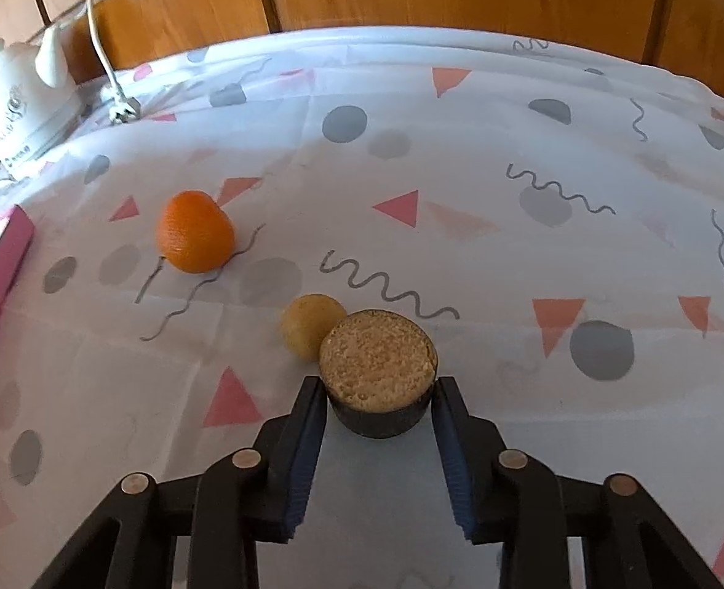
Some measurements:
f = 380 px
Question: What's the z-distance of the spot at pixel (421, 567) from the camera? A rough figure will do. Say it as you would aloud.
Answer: Ten centimetres

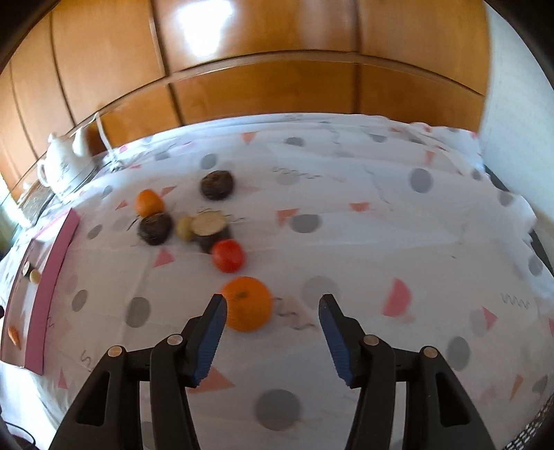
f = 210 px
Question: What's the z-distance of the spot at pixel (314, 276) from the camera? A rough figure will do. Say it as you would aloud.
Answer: Seventeen centimetres

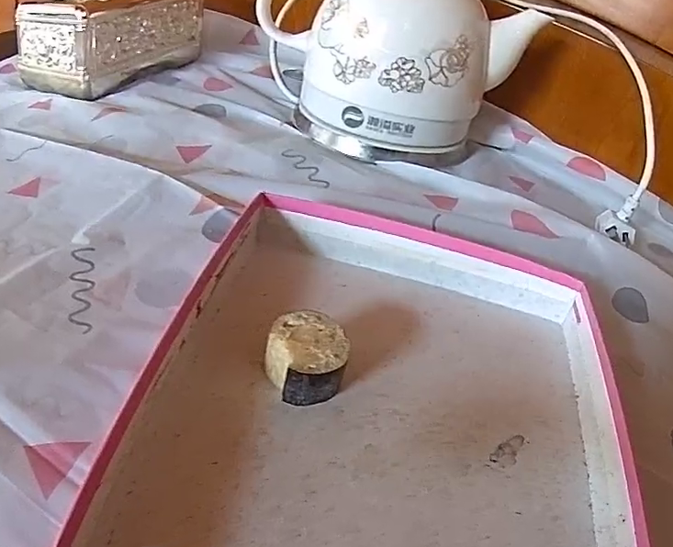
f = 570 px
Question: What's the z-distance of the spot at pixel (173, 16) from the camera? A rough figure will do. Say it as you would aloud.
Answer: Fifty-one centimetres

